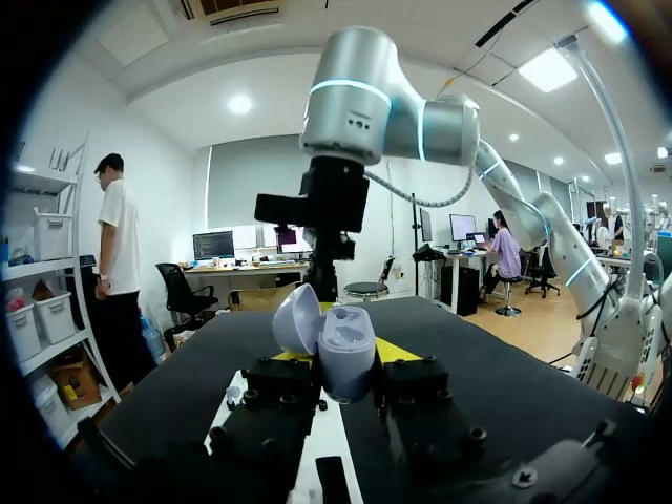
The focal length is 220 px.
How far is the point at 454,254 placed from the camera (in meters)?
2.177

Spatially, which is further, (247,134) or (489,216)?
(489,216)

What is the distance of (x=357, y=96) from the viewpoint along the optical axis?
0.175 metres

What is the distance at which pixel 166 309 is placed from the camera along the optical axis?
6.194 feet

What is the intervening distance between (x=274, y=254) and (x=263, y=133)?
5.554 feet

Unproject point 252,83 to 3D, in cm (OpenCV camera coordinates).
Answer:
(-88.0, -162.1, 146.1)

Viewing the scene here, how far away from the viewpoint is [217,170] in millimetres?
2622

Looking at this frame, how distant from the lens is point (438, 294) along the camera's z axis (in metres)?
2.696

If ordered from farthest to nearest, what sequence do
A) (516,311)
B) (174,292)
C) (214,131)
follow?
1. (214,131)
2. (516,311)
3. (174,292)

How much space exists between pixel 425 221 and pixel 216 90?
8.622 ft

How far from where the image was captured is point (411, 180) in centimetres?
296.8

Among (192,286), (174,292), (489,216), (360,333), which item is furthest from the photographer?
(489,216)

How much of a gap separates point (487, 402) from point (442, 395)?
221mm

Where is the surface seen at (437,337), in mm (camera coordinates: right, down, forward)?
(186, 166, 404)

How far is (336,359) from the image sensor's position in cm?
9.7

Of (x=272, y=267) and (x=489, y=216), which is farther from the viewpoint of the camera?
(x=489, y=216)

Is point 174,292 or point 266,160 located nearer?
point 174,292

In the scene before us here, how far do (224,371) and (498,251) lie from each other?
2527mm

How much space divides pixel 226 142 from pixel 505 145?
4.364 metres

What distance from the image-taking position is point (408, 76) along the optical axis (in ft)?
4.887

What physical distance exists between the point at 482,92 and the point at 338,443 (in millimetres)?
2719

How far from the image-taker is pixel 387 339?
42.4 centimetres

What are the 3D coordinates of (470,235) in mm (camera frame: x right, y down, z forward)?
(1625, -269, 2556)
